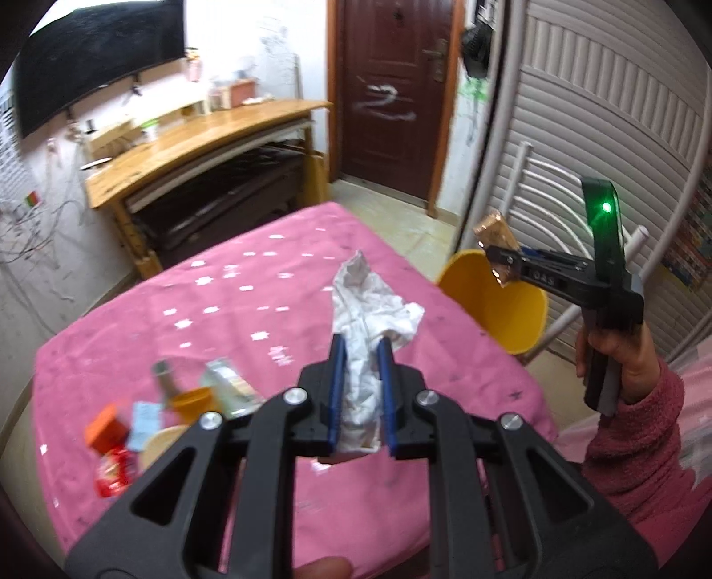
Say the depth of the crumpled white wrapper located at column 369, row 311. I need it in inches.
The crumpled white wrapper located at column 369, row 311 sits about 5.6 inches away.
Q: distance between the bin located at column 502, row 307 and the crumpled white wrapper located at column 369, row 311 (inches)?
It comes to 20.4 inches.
How far is the spot at column 531, row 311 from me, looking through this camera (inches)?
It's about 18.5 inches away.
What distance separates the bin located at column 502, row 307 from the camera (inches)?
Depth: 21.8 inches.
Report the depth value at the spot at column 535, row 444. I need it in inches.
Around 2.0 inches.
